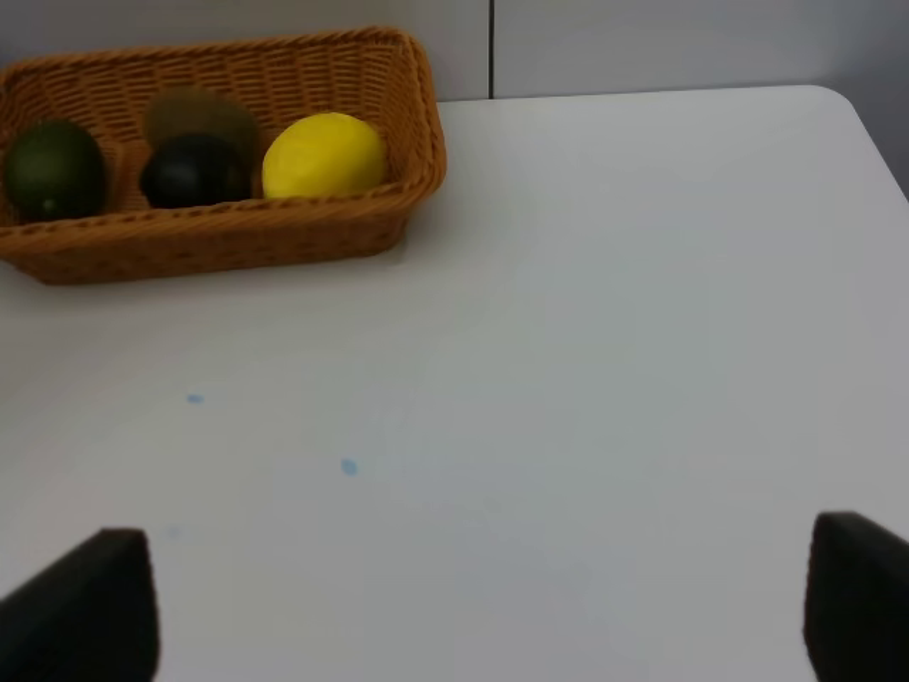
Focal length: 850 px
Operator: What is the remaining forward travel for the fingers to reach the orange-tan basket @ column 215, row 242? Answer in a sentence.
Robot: The orange-tan basket @ column 215, row 242 lies ahead of the gripper tips, along the gripper axis, by 0.397 m.
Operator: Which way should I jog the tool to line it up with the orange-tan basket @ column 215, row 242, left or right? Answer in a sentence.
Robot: Relative to my fingers, the orange-tan basket @ column 215, row 242 is on my left.
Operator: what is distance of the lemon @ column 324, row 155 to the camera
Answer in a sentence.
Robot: From the lens, the lemon @ column 324, row 155 is about 0.515 m away.
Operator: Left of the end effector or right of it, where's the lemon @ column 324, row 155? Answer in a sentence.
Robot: In the photo, the lemon @ column 324, row 155 is found to the left of the gripper.
